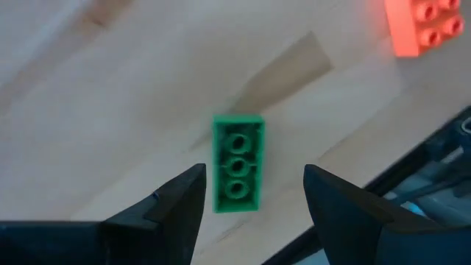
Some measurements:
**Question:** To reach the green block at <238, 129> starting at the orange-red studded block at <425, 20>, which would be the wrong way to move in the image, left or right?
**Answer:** right

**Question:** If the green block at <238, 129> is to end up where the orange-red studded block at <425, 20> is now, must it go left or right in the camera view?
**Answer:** right

